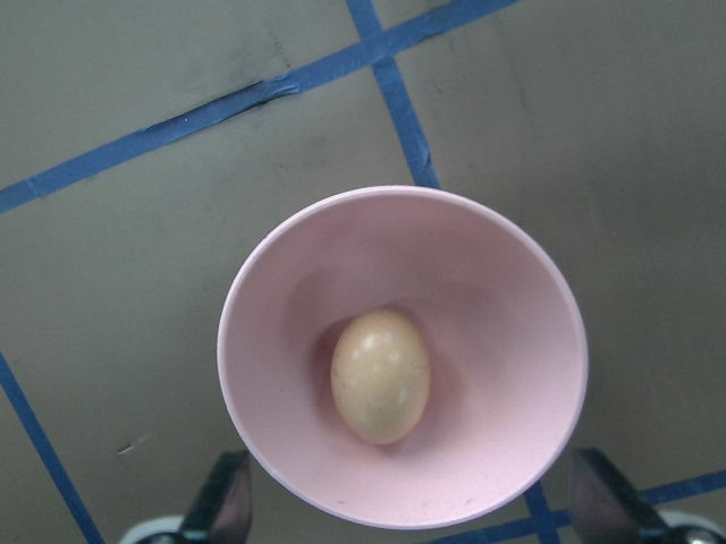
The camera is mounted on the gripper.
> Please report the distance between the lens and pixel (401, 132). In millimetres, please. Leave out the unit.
226
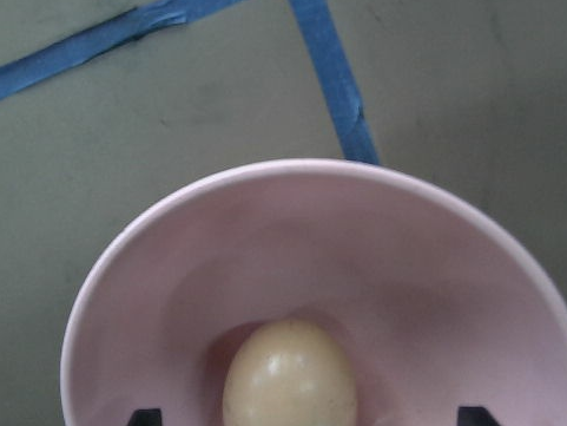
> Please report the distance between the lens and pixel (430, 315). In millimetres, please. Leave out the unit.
175
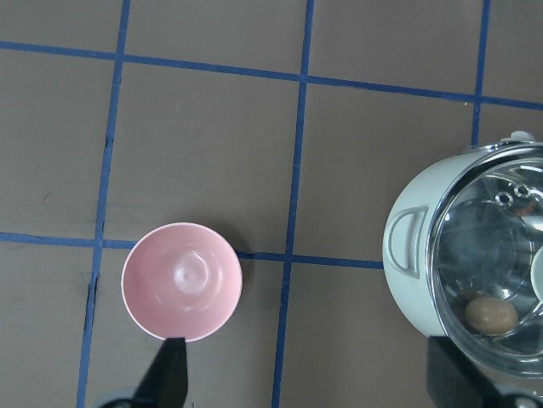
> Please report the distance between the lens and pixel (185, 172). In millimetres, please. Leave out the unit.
508
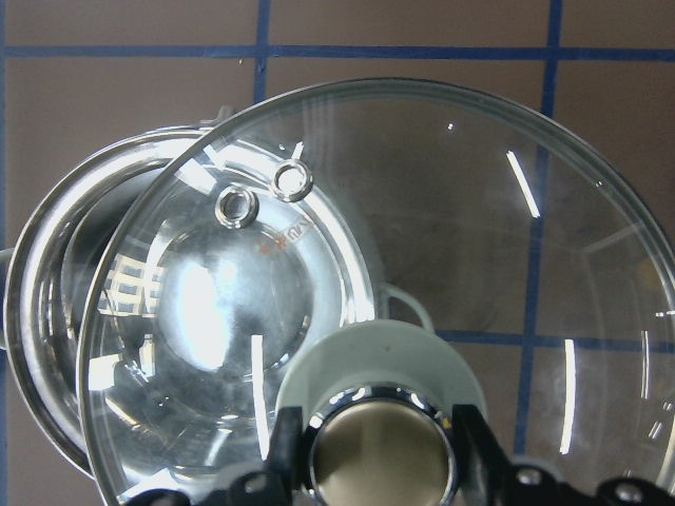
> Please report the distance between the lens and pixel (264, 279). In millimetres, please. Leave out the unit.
248
